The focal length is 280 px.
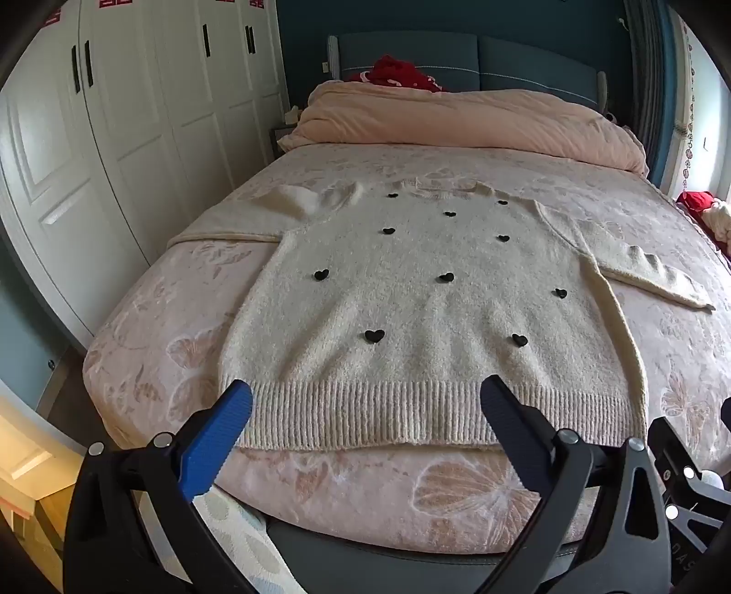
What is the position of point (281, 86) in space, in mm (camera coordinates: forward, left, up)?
(1562, 610, 1562)

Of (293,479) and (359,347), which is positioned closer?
(293,479)

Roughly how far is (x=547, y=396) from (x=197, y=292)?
436 mm

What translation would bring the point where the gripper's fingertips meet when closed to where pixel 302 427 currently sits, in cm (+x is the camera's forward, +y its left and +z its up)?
(7.8, 5.0, -7.1)

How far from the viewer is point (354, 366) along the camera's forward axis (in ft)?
0.792

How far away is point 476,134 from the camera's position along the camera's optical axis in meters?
0.787

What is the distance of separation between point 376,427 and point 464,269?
0.722 ft

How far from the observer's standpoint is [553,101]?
2.887 feet

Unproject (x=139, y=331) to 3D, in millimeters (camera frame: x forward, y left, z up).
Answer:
(295, 314, -45)

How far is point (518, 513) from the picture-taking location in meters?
0.145

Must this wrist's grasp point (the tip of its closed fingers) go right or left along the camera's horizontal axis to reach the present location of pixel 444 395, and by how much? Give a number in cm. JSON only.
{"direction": "right", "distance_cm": 6.6}

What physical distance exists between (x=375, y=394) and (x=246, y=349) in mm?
139

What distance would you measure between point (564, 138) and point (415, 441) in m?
1.220

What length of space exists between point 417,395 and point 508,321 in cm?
13.0

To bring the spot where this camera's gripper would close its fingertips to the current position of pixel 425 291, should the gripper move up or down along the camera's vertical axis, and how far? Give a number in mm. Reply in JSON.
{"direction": "up", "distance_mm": 42}

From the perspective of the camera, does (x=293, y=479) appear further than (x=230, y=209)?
No

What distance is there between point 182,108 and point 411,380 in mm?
1403

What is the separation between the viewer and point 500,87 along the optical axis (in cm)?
118.3

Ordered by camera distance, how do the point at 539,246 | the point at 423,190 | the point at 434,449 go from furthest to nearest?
the point at 423,190, the point at 539,246, the point at 434,449

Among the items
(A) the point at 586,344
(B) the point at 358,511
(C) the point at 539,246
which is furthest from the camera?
(C) the point at 539,246

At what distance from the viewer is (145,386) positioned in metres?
0.236

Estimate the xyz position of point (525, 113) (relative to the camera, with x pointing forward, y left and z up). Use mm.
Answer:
(809, -652, 751)

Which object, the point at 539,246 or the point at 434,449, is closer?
the point at 434,449

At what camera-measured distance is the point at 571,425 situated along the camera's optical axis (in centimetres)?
17.5

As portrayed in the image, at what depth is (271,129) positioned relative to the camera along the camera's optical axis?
1.586 m

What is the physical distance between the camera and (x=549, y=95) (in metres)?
0.905

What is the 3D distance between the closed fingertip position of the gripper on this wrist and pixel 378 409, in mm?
96
